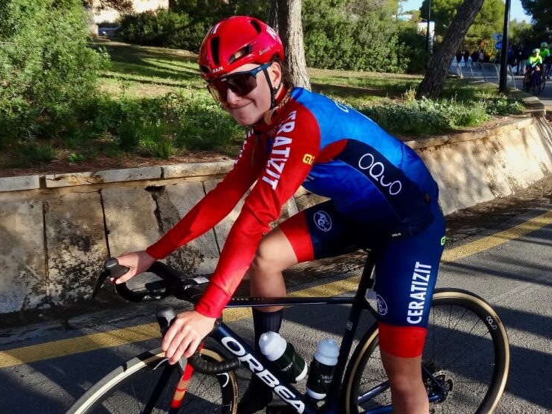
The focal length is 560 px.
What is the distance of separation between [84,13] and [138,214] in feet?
17.0

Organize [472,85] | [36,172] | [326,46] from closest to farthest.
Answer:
[36,172] → [472,85] → [326,46]

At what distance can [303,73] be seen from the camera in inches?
437

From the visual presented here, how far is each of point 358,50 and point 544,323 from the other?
2496 cm

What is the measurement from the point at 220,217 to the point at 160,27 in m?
26.1

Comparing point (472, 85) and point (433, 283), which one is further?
point (472, 85)

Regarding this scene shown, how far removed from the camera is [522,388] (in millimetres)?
3225

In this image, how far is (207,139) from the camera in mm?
6577

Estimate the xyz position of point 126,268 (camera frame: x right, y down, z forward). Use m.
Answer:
(-0.57, 0.24, 2.14)

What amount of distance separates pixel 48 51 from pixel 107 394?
5.90 meters

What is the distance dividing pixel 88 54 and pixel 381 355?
6.34 meters

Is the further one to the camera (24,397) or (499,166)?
(499,166)

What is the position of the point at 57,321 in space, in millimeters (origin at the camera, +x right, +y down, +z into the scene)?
(-1502, 786, 3822)

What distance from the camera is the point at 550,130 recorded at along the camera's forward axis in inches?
386

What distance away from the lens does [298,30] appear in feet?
35.6

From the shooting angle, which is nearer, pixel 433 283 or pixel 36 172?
pixel 433 283

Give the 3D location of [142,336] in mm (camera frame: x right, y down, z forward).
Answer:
(-877, 852, 3667)

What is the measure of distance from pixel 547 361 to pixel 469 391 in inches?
28.4

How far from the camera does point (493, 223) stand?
6.10 m

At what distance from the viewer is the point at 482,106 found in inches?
382

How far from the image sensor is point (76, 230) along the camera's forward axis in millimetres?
4397

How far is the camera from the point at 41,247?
13.8 feet

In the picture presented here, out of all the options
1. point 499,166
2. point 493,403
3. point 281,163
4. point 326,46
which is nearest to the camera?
point 281,163
